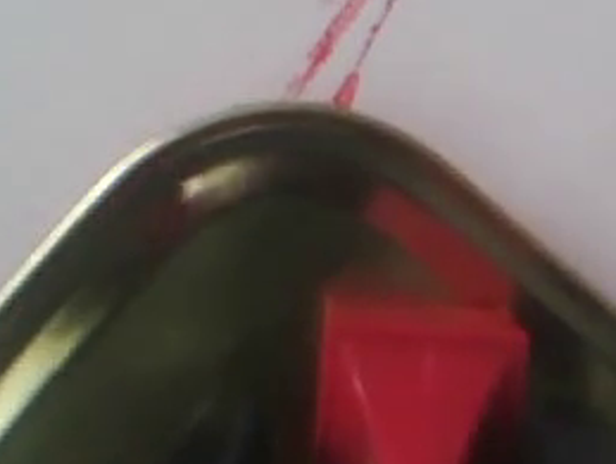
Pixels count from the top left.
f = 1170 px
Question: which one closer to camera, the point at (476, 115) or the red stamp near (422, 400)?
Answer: The red stamp near (422, 400)

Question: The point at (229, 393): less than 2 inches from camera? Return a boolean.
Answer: False

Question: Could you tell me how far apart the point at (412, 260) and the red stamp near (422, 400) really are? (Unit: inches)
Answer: About 0.9 inches

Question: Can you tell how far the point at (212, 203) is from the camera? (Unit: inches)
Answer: About 5.0 inches

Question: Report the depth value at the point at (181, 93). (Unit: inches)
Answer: About 5.1 inches

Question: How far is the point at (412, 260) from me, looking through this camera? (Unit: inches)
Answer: About 5.0 inches

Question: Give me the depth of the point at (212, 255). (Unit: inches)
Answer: About 5.1 inches

